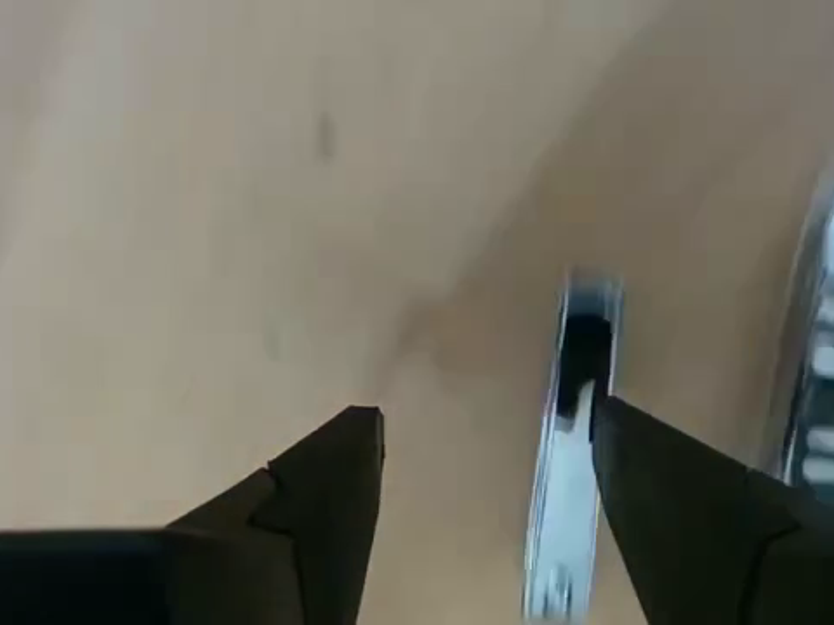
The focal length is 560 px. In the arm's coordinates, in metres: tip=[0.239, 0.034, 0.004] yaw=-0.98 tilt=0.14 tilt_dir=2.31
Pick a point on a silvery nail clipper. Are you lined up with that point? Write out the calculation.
Silvery nail clipper: pixel (570, 455)
Where the gripper would land: (489, 376)
Gap right in the picture ≈ 0.019 m
Gap up in the picture ≈ -0.018 m
Picture right, in the arm's axes = (cos(yaw), sin(yaw)) = (cos(-0.98), sin(-0.98)) = (0.557, -0.830)
Picture up, in the arm's axes = (-sin(yaw), cos(yaw)) = (0.830, 0.557)
Move = gap right × picture right + gap up × picture up = 0.019 × (0.557, -0.830) + (-0.018) × (0.830, 0.557) = (-0.004, -0.026) m
Goal = tip + move = (0.239, 0.034) + (-0.004, -0.026) = (0.235, 0.008) m
Length of the move = √((-0.004)² + (-0.026)²) = 0.026 m
Lined up (within 0.02 m)? 0.026 ≥ 0.02, so no
